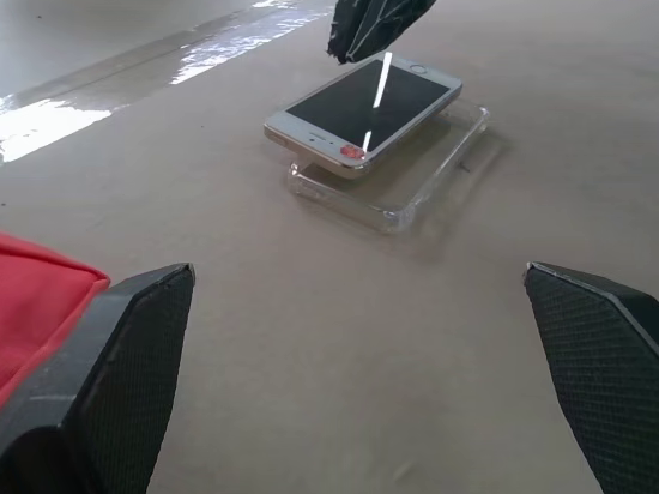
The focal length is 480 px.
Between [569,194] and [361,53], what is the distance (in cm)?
11.8

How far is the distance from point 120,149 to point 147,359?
0.173 m

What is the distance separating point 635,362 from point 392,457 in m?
0.078

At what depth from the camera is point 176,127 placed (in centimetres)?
23.7

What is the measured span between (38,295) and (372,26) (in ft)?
0.535

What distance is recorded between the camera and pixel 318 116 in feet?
0.766

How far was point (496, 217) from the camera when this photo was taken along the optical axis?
210 mm

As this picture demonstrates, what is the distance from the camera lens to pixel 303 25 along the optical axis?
0.340m

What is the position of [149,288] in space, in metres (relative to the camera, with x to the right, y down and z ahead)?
(-0.031, 0.007, 0.079)

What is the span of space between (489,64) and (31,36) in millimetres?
299

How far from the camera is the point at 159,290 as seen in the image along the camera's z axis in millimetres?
83

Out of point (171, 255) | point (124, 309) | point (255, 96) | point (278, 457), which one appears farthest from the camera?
point (255, 96)

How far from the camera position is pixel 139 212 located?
191 millimetres

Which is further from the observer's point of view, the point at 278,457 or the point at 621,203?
the point at 621,203

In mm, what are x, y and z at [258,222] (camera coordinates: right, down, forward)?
(-29, -10, 195)

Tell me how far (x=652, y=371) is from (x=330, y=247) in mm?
133

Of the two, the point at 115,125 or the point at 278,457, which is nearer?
the point at 278,457

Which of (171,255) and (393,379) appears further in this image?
(171,255)

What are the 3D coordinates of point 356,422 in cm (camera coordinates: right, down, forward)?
(0.8, 5.1, 13.6)

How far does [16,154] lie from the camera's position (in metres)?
0.209

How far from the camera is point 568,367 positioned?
87mm

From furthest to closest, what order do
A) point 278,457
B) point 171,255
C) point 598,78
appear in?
point 598,78 > point 171,255 > point 278,457

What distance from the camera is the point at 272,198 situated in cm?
20.7
